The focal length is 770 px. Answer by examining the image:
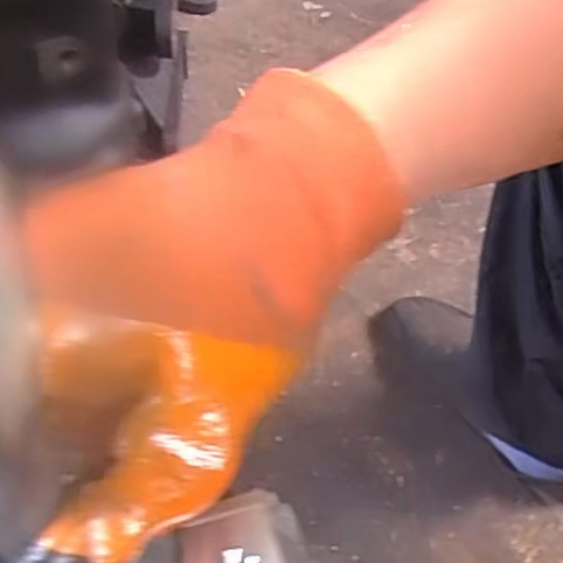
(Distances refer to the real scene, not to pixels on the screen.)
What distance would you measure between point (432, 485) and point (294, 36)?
715 mm

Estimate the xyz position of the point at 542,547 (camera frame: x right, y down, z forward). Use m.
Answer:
(0.229, 0.231, 0.701)

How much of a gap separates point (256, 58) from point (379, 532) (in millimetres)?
719

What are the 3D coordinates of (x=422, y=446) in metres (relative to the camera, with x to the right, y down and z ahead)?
(0.135, 0.157, 0.758)

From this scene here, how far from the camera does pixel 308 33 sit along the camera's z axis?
1164 millimetres

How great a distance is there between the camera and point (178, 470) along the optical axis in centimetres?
19.6

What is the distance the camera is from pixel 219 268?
0.639ft

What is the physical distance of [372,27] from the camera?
120.8 cm

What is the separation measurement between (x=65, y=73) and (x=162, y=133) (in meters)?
0.401

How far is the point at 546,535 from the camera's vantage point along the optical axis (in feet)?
2.322

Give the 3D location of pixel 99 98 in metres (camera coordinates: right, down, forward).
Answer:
(-0.138, -0.139, 0.578)

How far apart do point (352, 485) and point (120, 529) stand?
21.88 inches

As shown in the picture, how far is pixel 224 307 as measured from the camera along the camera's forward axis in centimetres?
19.5

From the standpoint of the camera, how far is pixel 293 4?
1.226 m

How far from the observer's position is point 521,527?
710 millimetres

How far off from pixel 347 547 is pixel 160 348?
545 millimetres

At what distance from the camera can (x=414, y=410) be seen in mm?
773

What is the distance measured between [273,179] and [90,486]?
91 millimetres
